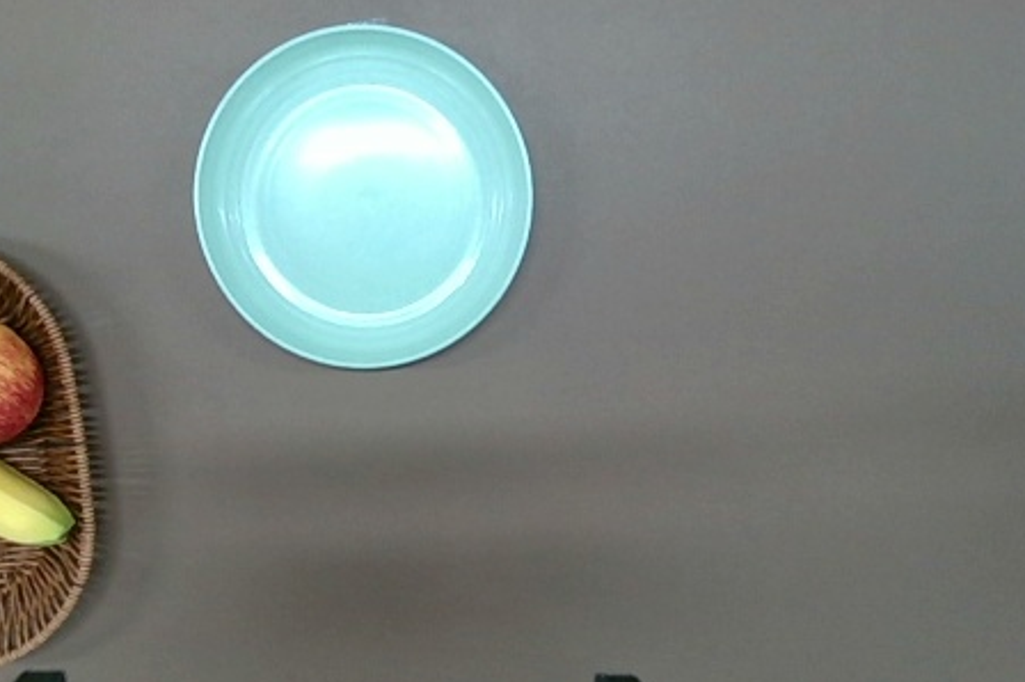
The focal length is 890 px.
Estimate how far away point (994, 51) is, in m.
0.509
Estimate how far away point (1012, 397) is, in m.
0.534
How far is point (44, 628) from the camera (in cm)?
55.8
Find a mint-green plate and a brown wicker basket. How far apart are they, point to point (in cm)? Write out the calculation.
Mint-green plate: at (364, 193), depth: about 53.3 cm
Brown wicker basket: at (8, 593), depth: about 57.6 cm
Offset across the image: about 34.4 cm
Depth offset = 57.6 - 53.3 = 4.3 cm
Total distance = sqrt(offset across the image^2 + depth offset^2) = sqrt(34.4^2 + 4.3^2) = 34.7 cm
